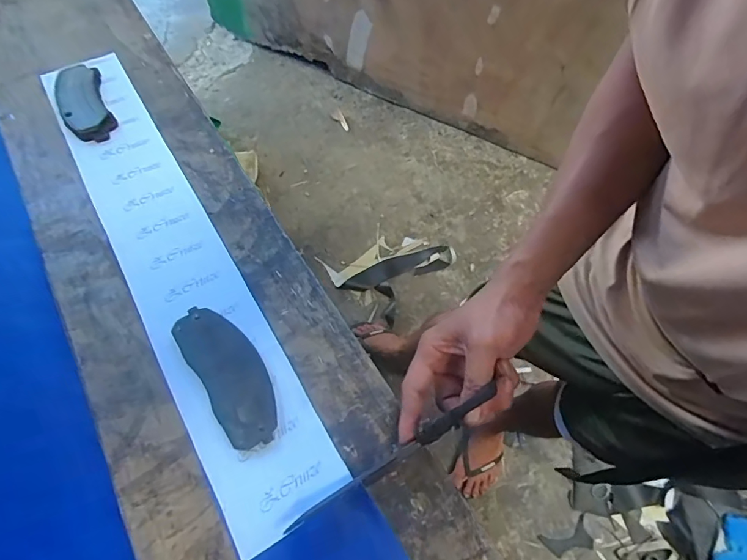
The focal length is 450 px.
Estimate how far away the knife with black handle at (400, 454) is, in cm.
35.4
